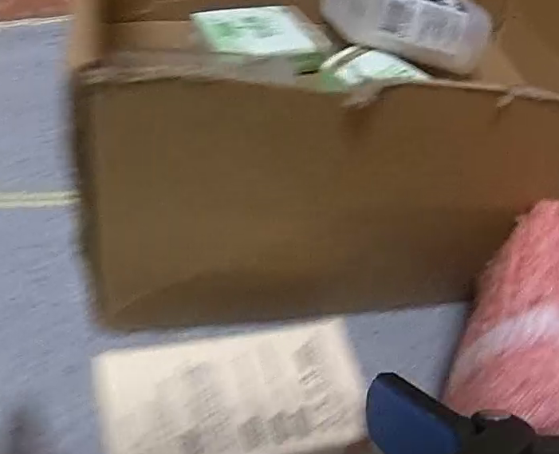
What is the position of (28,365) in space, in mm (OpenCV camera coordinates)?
(-83, 47, 182)

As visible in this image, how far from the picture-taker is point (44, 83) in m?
0.283

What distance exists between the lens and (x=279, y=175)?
0.149 m

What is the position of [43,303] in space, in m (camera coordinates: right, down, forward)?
(-0.084, 0.028, 0.199)

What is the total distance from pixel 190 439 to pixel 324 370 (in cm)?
4.6

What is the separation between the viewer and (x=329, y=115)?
13.6 centimetres

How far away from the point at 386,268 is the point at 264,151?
0.073m

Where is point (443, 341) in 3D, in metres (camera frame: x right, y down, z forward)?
(0.065, 0.043, 0.222)

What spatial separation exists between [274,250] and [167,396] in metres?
0.052

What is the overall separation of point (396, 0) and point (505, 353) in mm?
207

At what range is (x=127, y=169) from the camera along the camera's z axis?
0.140 meters

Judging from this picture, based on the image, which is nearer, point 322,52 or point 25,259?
point 25,259

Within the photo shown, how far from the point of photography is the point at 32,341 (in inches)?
7.40

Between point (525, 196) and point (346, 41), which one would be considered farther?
point (346, 41)

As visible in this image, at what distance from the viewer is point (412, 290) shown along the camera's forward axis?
215 mm

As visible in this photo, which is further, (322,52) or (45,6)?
(45,6)

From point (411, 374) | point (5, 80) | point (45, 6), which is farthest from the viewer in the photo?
point (45, 6)

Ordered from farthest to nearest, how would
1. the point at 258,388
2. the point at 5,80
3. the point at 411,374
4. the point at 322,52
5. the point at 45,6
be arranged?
the point at 45,6, the point at 322,52, the point at 5,80, the point at 411,374, the point at 258,388

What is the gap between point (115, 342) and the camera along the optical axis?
19.4cm

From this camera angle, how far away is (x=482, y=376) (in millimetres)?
155

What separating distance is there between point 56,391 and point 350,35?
0.236 m

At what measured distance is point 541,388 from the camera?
0.460 ft

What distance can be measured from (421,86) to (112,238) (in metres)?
0.090
